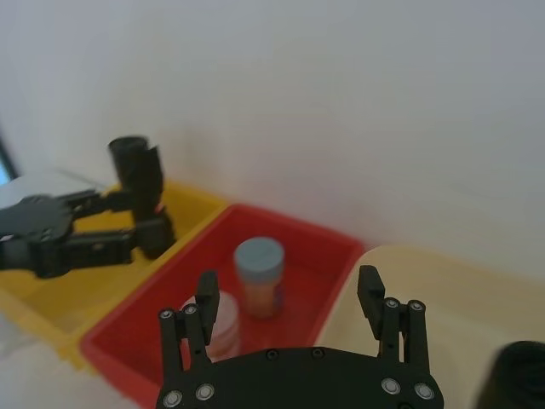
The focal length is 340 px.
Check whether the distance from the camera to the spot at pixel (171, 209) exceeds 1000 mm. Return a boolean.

False

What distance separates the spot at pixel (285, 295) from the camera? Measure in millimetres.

404 mm.

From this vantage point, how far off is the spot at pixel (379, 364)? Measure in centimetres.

10.6 cm.

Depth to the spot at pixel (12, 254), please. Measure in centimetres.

22.9 cm.

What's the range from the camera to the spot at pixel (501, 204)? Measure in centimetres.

30.5 cm.

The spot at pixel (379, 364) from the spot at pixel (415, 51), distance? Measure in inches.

10.2 in.

